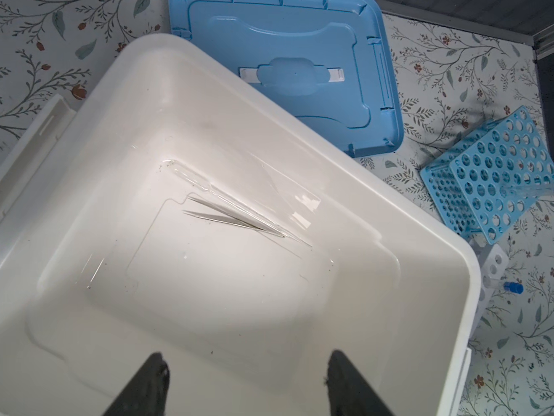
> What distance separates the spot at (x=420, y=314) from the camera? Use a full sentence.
The picture puts the spot at (x=420, y=314) at a depth of 28.2cm.
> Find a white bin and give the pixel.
(x=51, y=198)
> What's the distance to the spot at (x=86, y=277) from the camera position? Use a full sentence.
Along the camera's viewing axis, the spot at (x=86, y=277) is 28.9cm out.
